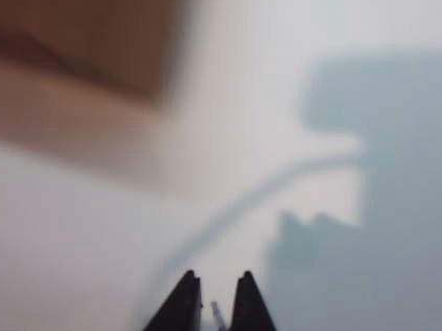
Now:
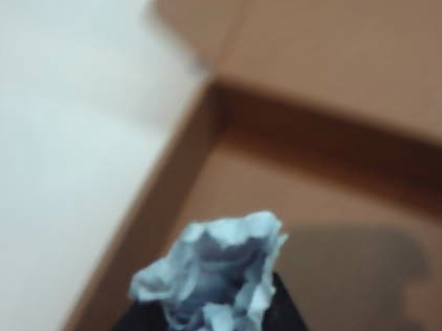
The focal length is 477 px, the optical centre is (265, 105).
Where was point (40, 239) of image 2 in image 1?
out of view
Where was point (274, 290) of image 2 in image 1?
on the gripper
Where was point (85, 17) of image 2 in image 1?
out of view
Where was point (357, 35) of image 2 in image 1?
out of view
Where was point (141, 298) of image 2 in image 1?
on the gripper
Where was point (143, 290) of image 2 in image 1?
on the gripper
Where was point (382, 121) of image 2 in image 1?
out of view
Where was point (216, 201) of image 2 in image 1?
out of view
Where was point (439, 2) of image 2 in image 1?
out of view
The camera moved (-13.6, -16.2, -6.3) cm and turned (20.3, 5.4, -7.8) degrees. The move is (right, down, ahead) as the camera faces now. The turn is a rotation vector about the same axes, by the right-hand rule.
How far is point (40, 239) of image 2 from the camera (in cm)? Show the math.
In image 1: out of view, so can't triangulate
Estimated depth ≈ 32.3 cm
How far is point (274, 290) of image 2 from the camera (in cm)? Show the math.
In image 1: it moves with the camera, so can't triangulate
Estimated depth ≈ 8.9 cm
